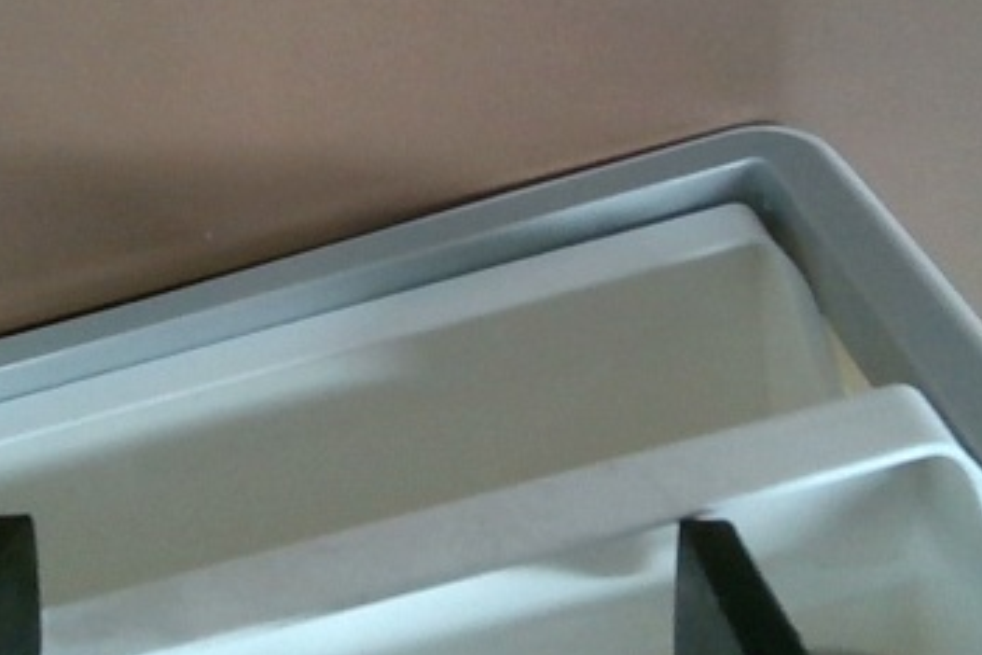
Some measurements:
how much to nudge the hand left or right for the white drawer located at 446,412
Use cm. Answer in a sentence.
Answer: With respect to the gripper tips, the lateral displacement of the white drawer located at 446,412 is 1.4cm right.
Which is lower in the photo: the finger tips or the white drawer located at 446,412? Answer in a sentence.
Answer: In the photo, the finger tips appear lower than the white drawer located at 446,412.
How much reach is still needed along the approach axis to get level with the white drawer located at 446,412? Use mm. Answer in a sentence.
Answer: Along the tool axis, the white drawer located at 446,412 sits beyond the tool tip by 50mm.
